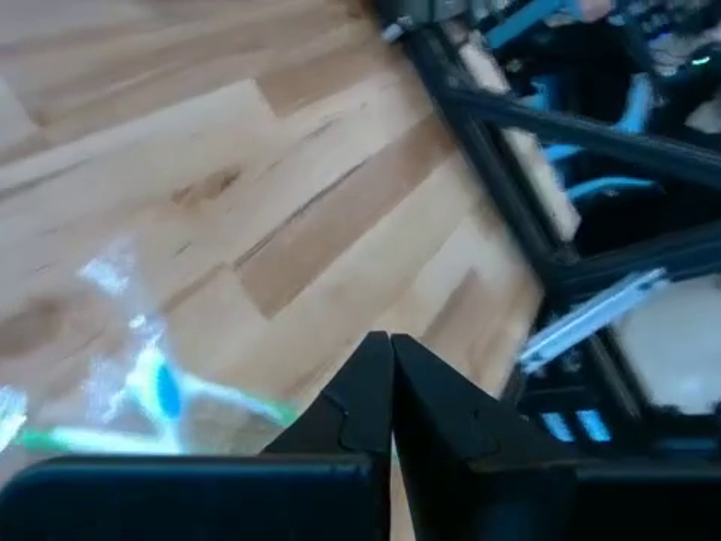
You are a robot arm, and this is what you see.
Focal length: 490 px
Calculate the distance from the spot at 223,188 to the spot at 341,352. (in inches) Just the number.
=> 5.0
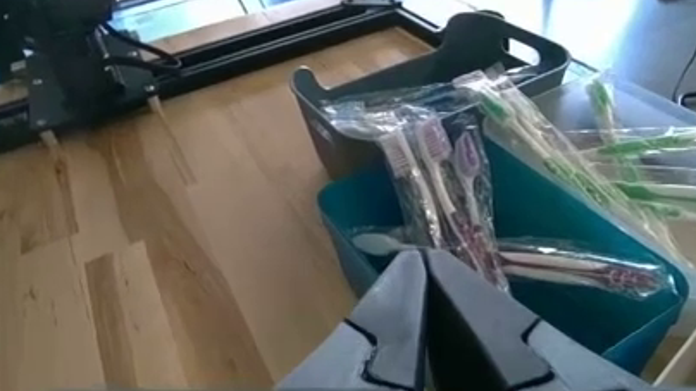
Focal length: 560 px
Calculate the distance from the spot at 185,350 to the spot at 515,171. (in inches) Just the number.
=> 9.3
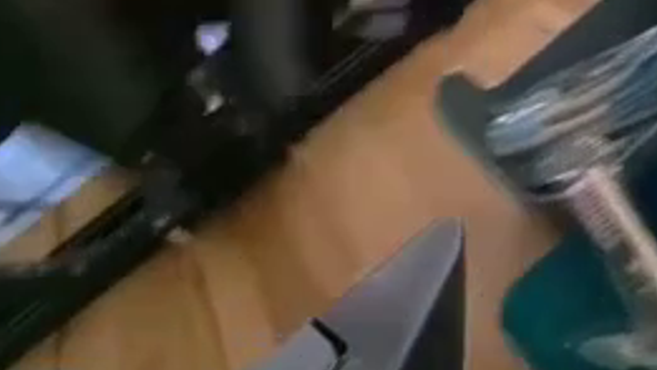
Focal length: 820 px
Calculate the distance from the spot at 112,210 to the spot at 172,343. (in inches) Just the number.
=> 7.0
